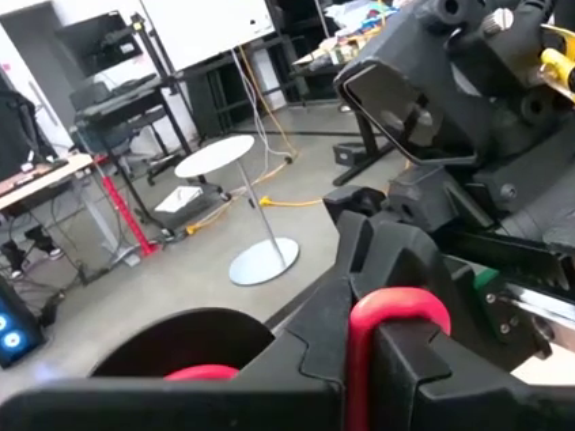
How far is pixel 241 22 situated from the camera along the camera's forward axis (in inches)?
183.78

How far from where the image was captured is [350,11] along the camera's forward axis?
244.2 centimetres

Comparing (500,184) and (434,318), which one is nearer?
(434,318)

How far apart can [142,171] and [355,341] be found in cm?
462.7

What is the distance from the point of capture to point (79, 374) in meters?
2.207

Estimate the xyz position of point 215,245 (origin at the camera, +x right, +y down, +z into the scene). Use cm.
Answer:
(-47.3, 19.8, 291.6)

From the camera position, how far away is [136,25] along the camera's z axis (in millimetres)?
3246

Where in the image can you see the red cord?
[401,307]

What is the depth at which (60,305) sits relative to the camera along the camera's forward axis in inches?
119.32

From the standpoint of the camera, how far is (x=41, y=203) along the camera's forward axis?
10.615ft

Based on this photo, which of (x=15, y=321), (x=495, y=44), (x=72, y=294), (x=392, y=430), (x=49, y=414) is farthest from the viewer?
(x=72, y=294)

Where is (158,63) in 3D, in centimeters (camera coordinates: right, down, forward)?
(-96.2, -113.5, 330.6)

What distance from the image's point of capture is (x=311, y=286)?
211.0 centimetres

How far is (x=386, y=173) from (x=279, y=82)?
2.781 m

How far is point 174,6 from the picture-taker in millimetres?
4460

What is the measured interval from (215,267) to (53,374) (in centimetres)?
100.2

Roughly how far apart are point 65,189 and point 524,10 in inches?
145.42

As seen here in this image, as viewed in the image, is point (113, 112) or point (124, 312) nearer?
point (124, 312)
